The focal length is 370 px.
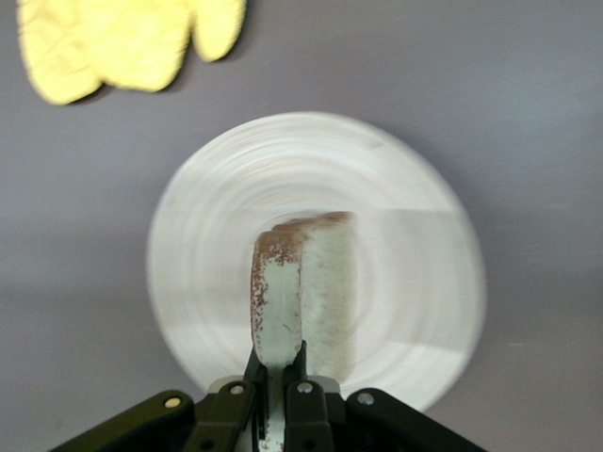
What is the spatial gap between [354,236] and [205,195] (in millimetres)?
143

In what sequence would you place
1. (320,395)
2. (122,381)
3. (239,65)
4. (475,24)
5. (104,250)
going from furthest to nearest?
(122,381)
(104,250)
(239,65)
(475,24)
(320,395)

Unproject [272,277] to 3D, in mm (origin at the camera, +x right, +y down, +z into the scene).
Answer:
(-10, 16, 120)

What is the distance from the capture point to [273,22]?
0.325 metres

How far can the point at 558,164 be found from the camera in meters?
0.291

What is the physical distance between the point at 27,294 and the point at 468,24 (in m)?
0.569

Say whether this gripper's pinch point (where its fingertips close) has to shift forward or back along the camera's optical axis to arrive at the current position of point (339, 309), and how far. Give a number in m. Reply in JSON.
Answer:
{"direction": "forward", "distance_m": 0.029}

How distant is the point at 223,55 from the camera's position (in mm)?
332

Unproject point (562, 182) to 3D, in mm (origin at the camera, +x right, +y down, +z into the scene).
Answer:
(210, -37, 293)

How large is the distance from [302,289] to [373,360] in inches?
7.30

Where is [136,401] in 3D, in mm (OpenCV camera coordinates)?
(-209, 217, 450)

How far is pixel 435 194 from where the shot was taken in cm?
28.3

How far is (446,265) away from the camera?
296 millimetres

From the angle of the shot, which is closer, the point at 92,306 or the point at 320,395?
the point at 320,395

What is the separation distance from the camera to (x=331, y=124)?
290mm

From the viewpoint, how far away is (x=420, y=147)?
31.6cm

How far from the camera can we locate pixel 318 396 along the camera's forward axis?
11.3 centimetres

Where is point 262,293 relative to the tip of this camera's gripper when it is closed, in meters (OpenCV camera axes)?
(-0.003, -0.038, -0.042)

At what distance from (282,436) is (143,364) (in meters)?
0.377

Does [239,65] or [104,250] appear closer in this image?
[239,65]

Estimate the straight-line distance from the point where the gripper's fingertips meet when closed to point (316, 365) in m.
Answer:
0.039

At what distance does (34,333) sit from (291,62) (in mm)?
467

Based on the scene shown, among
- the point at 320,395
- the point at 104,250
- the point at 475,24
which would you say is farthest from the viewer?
the point at 104,250

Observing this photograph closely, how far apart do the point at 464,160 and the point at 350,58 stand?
0.432 feet

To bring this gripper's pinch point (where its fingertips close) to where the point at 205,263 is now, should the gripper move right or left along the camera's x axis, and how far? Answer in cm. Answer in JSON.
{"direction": "left", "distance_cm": 8.8}

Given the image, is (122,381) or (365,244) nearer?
(365,244)

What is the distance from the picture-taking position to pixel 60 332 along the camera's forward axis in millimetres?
459
